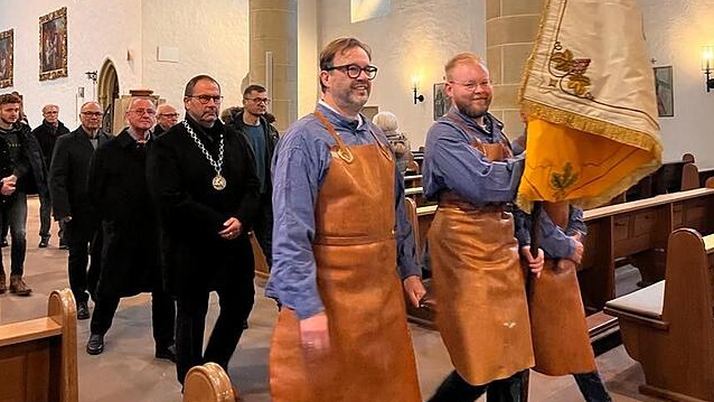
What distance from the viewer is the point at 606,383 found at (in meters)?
3.77

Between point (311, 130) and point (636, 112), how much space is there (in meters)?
0.98

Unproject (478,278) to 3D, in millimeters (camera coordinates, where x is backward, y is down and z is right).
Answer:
(-2424, 277, 436)

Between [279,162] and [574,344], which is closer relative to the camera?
[279,162]

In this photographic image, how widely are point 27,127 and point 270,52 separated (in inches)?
178

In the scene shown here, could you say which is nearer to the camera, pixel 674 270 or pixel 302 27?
pixel 674 270

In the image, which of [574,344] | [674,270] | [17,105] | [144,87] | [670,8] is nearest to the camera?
[574,344]

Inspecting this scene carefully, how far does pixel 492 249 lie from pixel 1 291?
4.98 m

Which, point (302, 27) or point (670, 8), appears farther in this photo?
point (302, 27)

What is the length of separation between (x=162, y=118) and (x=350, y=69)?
2978 mm

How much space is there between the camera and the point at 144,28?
1372 cm

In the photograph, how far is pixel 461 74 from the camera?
8.07 ft

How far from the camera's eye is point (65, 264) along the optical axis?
7394mm

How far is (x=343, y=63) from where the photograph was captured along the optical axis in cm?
215

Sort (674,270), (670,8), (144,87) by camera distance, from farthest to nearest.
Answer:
(144,87), (670,8), (674,270)

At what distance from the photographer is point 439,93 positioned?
44.4 ft

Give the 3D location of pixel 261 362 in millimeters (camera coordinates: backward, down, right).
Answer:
(-4150, 983, -583)

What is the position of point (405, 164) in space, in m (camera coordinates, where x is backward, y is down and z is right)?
(-5.78, -0.32, 0.42)

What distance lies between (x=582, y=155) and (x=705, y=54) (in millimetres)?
8956

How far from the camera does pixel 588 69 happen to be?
2035 millimetres

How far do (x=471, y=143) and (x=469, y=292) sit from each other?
0.54 meters

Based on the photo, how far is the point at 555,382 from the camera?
147 inches

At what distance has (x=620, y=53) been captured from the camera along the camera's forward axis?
199 cm
